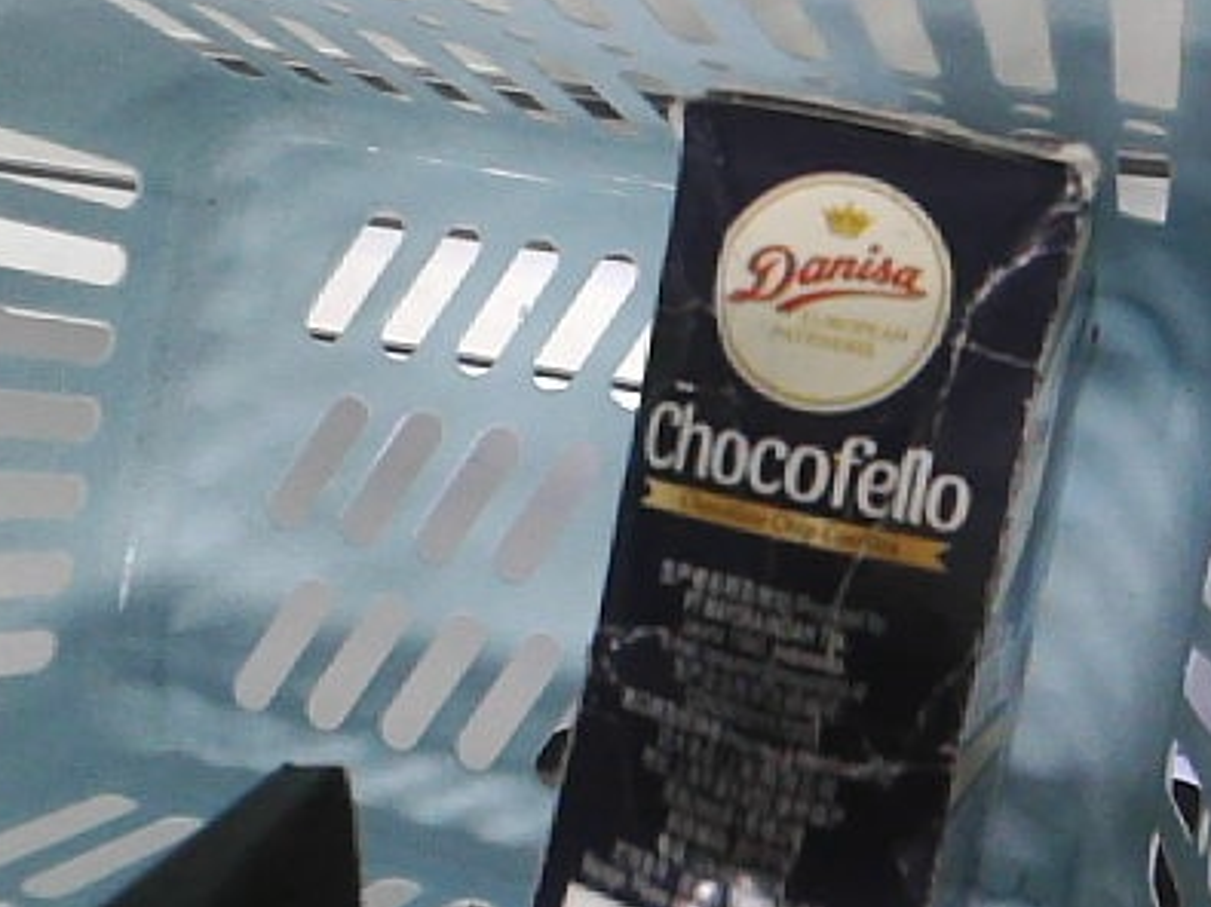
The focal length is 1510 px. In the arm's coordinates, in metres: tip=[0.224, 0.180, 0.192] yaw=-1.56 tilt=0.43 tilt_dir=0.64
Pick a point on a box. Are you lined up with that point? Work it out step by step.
Box: at (817, 608)
Going straight down, the gripper lands at: (843, 806)
Gap right in the image ≈ -0.003 m
Gap up in the image ≈ 0.019 m
Image right, in the arm's axes = (cos(yaw), sin(yaw)) = (cos(-1.56), sin(-1.56)) = (0.011, -1.000)
Image up, in the arm's axes = (-sin(yaw), cos(yaw)) = (1.000, 0.011)
Move = gap right × image right + gap up × image up = -0.003 × (0.011, -1.000) + 0.019 × (1.000, 0.011) = (0.019, 0.003) m
Goal = tip + move = (0.224, 0.180) + (0.019, 0.003) = (0.243, 0.183) m
Distance to move = √(0.019² + 0.003²) = 0.019 m
Lined up (within 0.02 m)? 0.019 < 0.02, so yes
